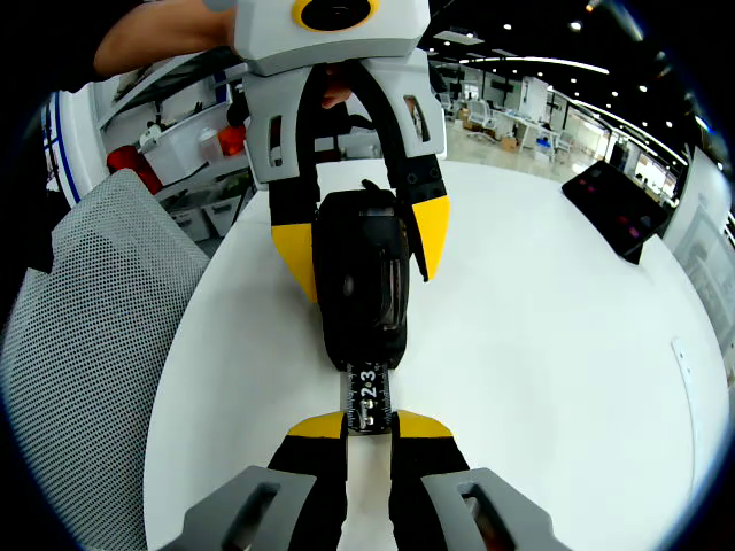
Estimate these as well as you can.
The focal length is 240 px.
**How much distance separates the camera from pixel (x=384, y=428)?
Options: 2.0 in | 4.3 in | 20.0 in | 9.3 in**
4.3 in

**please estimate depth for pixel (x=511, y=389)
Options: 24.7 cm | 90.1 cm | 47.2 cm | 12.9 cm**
12.9 cm

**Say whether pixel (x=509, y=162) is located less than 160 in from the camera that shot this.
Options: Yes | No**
Yes

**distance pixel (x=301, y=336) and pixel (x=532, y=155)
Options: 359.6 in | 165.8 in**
165.8 in

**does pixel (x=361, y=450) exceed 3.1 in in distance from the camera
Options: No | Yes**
Yes

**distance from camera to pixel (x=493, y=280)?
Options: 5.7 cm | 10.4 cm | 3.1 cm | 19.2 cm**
19.2 cm

